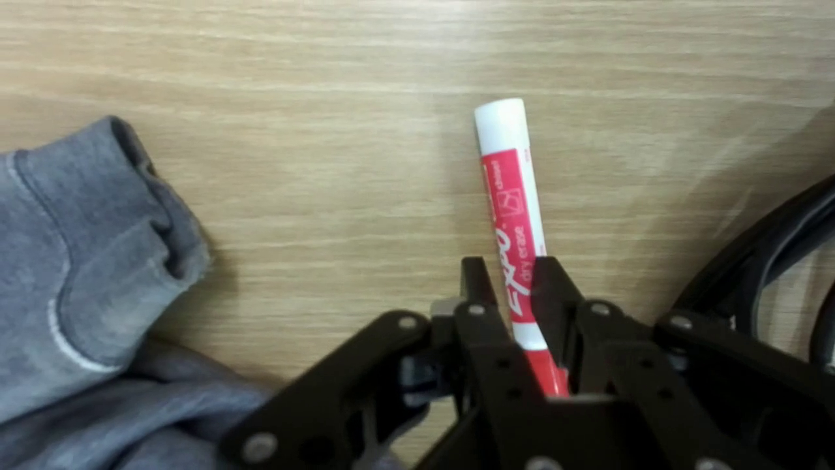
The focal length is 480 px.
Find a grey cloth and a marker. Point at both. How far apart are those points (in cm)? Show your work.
Grey cloth: at (120, 402), depth ≈ 17.1 cm
Marker: at (500, 115), depth ≈ 17.3 cm
Difference in the image plane ≈ 17.0 cm
Depth difference = 17.3 - 17.1 = 0.2 cm
Straight-line distance = √(difference in the image plane² + depth difference²) = √(17.0² + 0.2²) = 17.0 cm
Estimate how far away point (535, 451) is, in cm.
7.2
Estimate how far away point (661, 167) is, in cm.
18.4
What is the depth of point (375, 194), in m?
0.189
